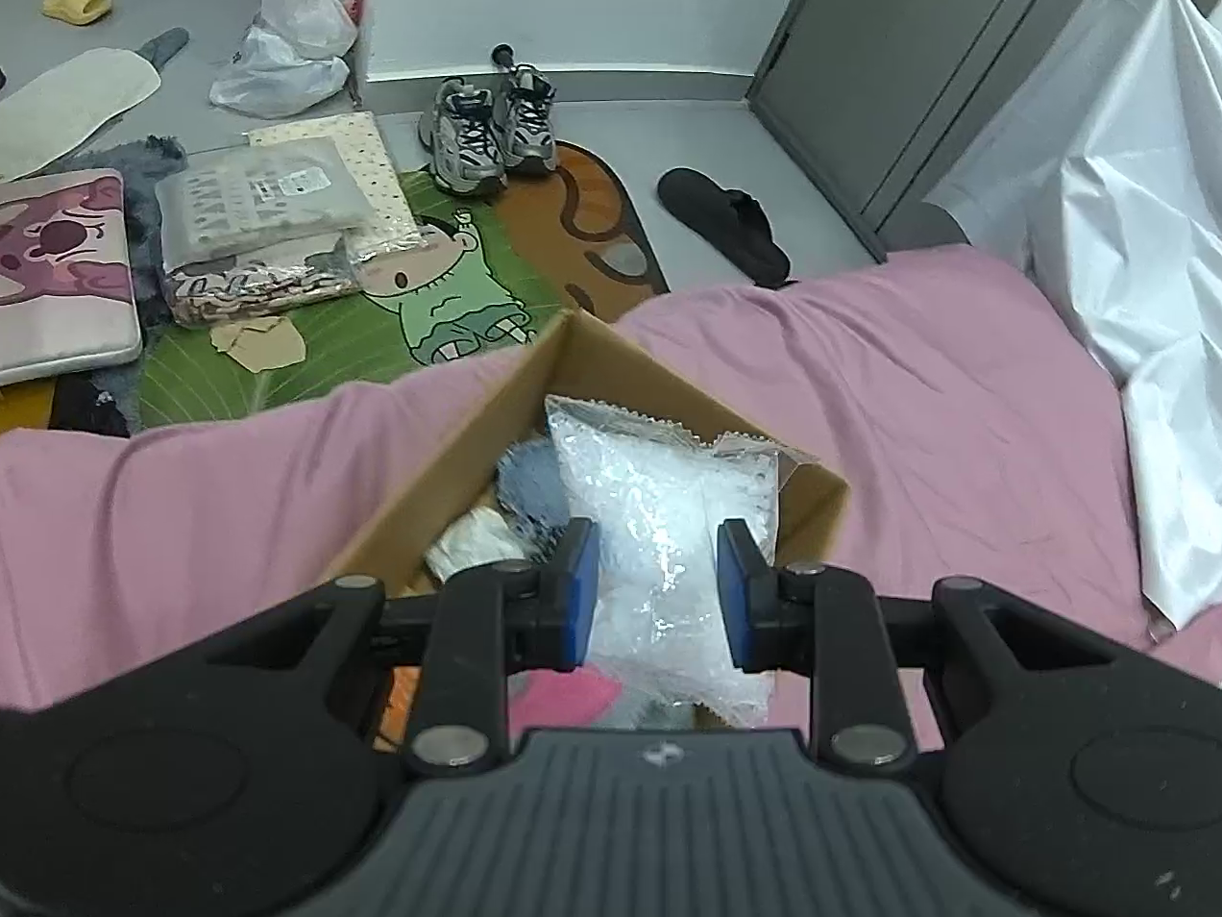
i need the depth for the white sheet at x=1129, y=181 -> Approximately 23.7 inches.
What's the z-distance of the black slipper at x=734, y=224 from the camera? -> Approximately 47.5 inches.
The black slipper at x=734, y=224 — how long is it? -> Approximately 11.1 inches.
How far from the camera would you say the cardboard box at x=579, y=359 is? -> Approximately 13.0 inches.
How far apart, point to point, are the pink bed sheet at x=61, y=562 and the black slipper at x=734, y=224? -> Approximately 43.4 inches.
